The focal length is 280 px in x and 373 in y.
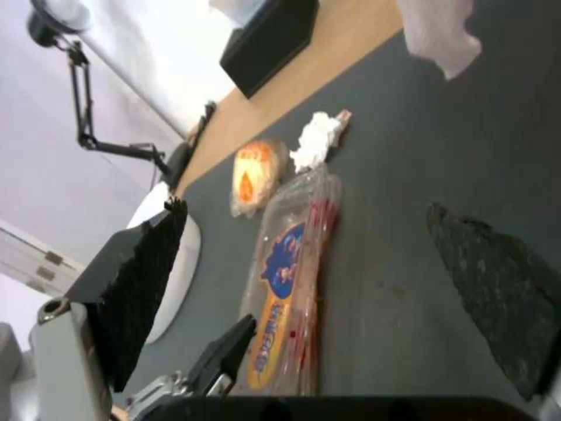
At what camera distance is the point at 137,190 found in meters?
1.270

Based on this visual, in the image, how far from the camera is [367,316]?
0.795 ft

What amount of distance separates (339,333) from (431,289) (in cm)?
8.2

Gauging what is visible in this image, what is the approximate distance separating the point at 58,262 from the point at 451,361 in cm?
112.0

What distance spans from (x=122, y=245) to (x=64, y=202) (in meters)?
1.169

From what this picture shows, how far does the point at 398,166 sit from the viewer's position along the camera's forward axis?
0.936ft

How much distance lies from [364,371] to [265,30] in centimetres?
51.8

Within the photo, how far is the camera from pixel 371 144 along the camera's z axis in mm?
326

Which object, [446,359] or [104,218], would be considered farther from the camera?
[104,218]

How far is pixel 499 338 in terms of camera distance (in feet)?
0.276

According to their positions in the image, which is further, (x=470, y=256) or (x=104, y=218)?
(x=104, y=218)

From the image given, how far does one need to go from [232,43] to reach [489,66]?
0.521m

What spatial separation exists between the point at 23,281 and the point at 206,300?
2.475 feet

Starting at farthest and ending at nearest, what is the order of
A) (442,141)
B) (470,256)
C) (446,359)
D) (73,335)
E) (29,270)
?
(29,270) → (442,141) → (446,359) → (470,256) → (73,335)

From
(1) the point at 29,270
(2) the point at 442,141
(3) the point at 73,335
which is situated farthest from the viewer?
(1) the point at 29,270

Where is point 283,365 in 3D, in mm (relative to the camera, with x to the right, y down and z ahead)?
(2, 96, 234)

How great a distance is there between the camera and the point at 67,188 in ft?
3.385

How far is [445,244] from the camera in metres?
0.109

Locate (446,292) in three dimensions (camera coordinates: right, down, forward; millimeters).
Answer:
(121, 45, 206)

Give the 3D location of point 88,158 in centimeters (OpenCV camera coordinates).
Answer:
(-77.1, -15.7, 113.2)

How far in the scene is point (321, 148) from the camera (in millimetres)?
352

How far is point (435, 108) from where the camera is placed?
28.3 centimetres
